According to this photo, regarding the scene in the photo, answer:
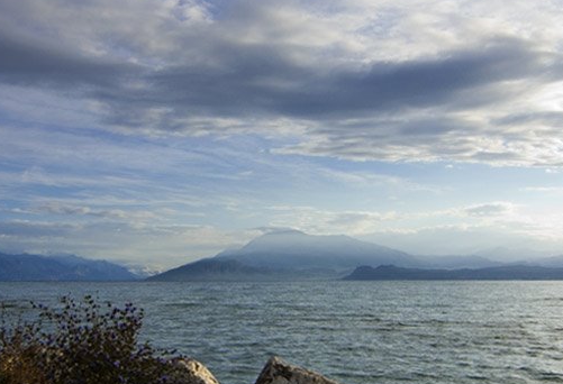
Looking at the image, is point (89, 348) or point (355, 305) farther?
point (355, 305)

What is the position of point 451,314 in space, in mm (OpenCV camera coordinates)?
(12969, 9575, 55460)

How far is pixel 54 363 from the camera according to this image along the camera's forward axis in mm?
8093

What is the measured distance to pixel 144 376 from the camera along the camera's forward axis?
7.83 m

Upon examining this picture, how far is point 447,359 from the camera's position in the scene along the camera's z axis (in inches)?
1011

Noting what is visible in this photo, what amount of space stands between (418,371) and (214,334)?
13073 mm

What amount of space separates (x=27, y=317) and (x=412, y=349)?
110 ft

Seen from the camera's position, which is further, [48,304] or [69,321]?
[48,304]

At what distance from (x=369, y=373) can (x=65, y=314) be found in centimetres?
1358

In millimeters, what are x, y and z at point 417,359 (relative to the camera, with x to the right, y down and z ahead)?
(4712, 5951, 25151)

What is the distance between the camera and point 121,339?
793 centimetres

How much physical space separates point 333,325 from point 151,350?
1374 inches

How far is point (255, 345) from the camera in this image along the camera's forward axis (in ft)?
91.8

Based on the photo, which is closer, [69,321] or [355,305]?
[69,321]

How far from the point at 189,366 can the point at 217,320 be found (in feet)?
116

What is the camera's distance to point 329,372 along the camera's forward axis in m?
20.9

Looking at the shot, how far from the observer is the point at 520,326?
45.6 metres

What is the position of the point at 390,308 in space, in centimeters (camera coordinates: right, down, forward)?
(974, 1067, 6459)

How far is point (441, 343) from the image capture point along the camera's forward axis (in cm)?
3222

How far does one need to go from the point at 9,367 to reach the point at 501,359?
2168 centimetres

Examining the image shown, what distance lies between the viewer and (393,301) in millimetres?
79945
